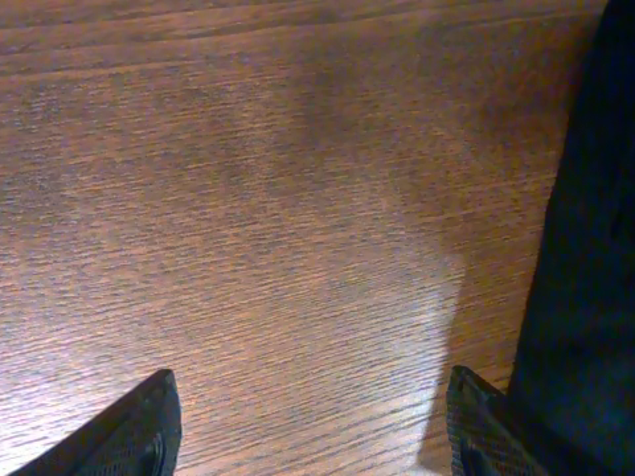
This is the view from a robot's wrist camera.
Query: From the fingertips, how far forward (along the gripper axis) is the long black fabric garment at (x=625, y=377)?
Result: 5.8cm.
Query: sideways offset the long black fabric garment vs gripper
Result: Right 12.5cm.
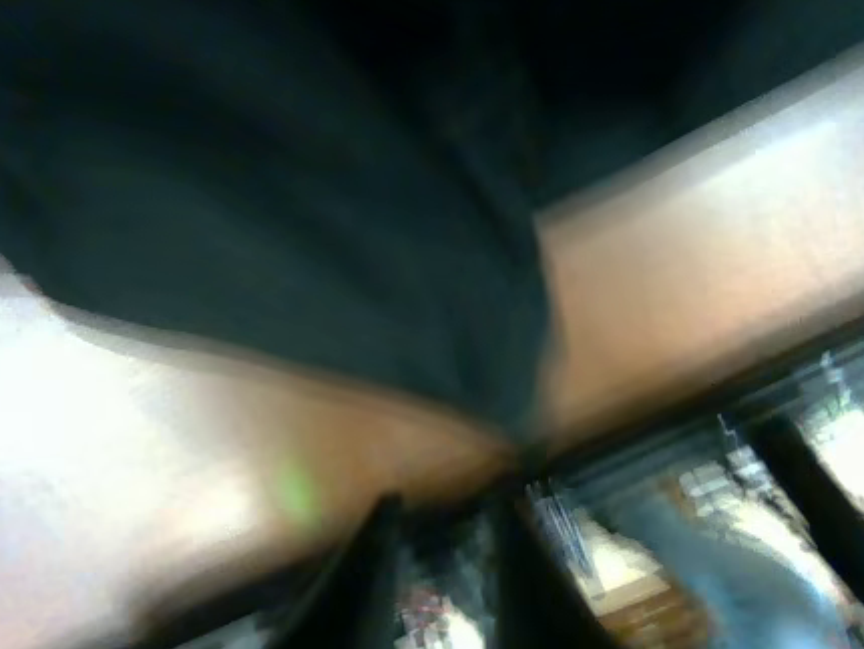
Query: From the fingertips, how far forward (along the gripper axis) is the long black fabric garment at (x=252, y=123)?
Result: 8.8cm.
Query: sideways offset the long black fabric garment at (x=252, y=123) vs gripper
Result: Left 4.7cm.
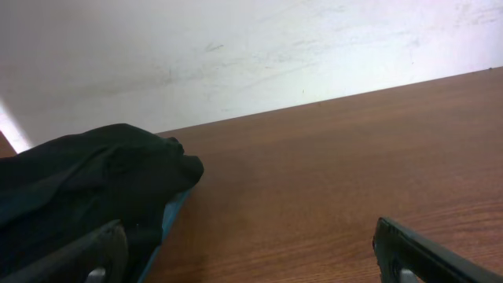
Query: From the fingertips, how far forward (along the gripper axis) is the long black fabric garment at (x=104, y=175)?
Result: 10.4cm.
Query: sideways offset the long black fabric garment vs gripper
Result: Left 12.1cm.
